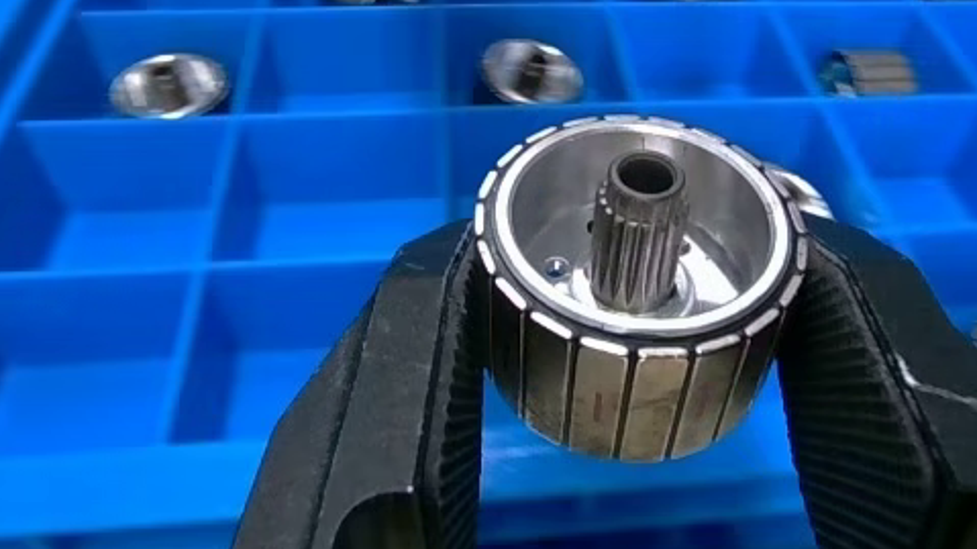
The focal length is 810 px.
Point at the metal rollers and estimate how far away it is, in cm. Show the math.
Position in the image: (635, 276)
Edge pixels: (625, 116), (669, 456)
Size in pixels = sqrt((669 - 625)^2 + (456 - 116)^2) = 343 px
Actual size ≈ 3.8 cm
Distance from the camera = focal length * actual size / size in pixels = 810 * 3.8 / 343 = 9.0 cm
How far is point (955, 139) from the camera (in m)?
0.238
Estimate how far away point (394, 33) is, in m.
0.245
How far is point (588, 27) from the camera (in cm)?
25.1
